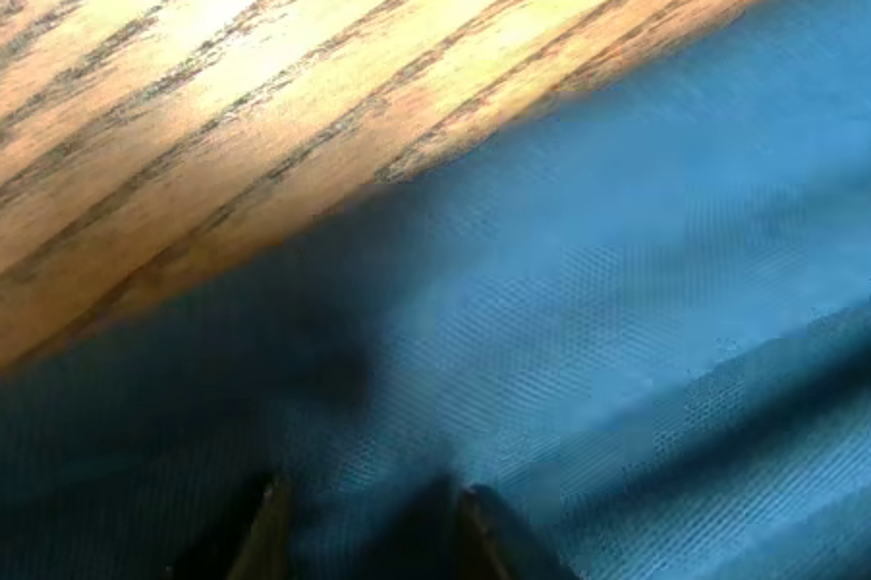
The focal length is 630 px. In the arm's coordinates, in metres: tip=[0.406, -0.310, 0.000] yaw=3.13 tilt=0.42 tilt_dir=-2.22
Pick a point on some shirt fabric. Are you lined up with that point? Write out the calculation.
Shirt fabric: pixel (684, 304)
Where the gripper would land: (370, 507)
Gap right in the picture ≈ 0.051 m
Gap up in the picture ≈ 0.031 m
Picture right, in the arm's axes = (cos(yaw), sin(yaw)) = (cos(3.13), sin(3.13)) = (-1.000, 0.012)
Picture up, in the arm's axes = (-sin(yaw), cos(yaw)) = (-0.012, -1.000)
Move = gap right * picture right + gap up * picture up = 0.051 * (-1.000, 0.012) + 0.031 * (-0.012, -1.000) = (-0.051, -0.030) m
New position = tip + move = (0.406, -0.310) + (-0.051, -0.030) = (0.355, -0.340) m
Distance to move = sqrt((-0.051)^2 + (-0.030)^2) = 0.059 m
Lined up (within 0.02 m)? 0.059 >= 0.02, so no
